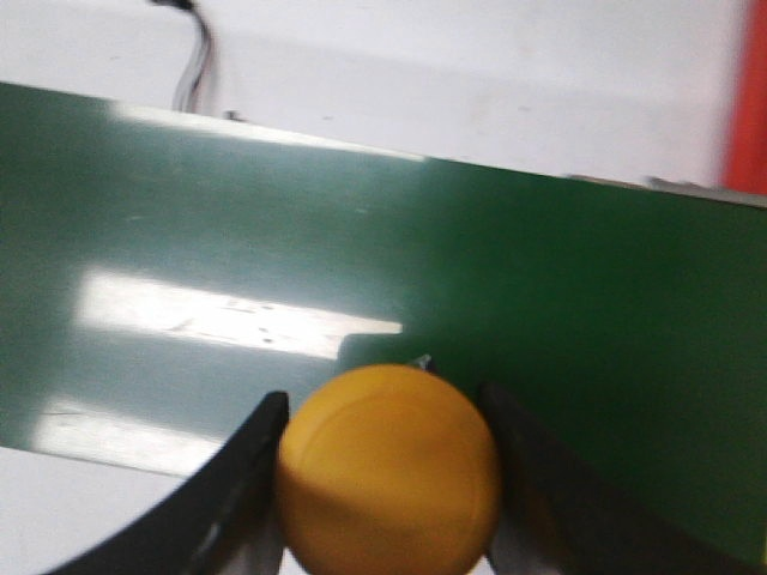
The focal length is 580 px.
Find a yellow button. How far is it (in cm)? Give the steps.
Location: (390, 476)
Edge pixels: (277, 470), (497, 470)
Apparent size = 497 − 277 = 220 px
Physical size ≈ 3.4 cm
Depth = focal length × physical size ÷ apparent size = 580 × 3.4 ÷ 220 = 9.0 cm
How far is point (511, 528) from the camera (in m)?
0.09
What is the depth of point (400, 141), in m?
0.32
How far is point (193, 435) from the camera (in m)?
0.24
